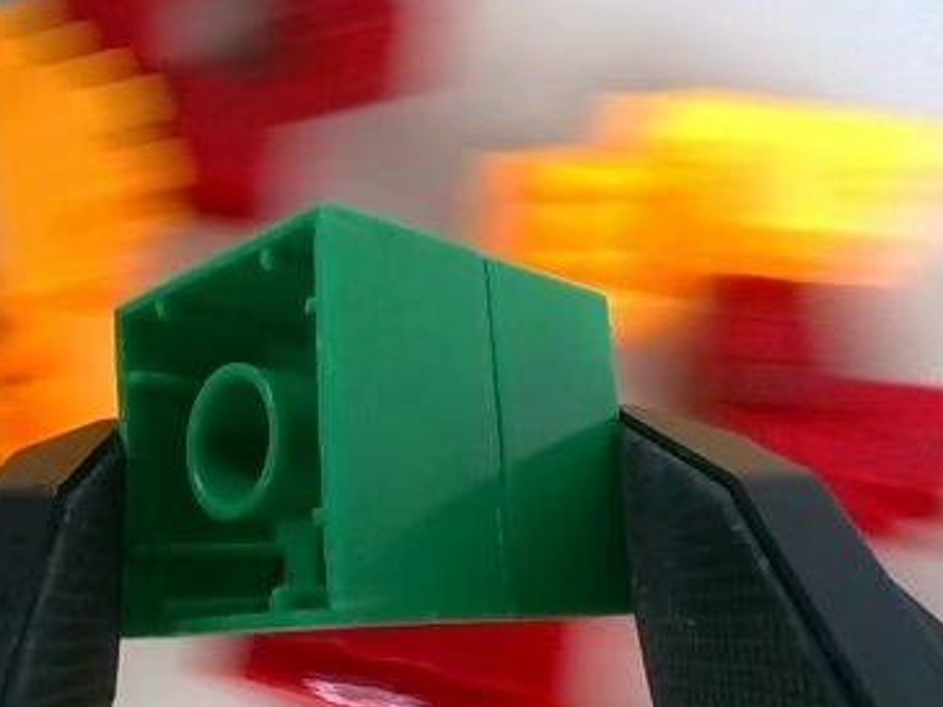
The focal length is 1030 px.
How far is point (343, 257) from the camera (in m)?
0.088
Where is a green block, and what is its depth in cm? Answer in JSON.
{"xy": [363, 426], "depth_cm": 8.4}
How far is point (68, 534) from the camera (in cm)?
7.8
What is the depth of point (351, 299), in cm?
8.7
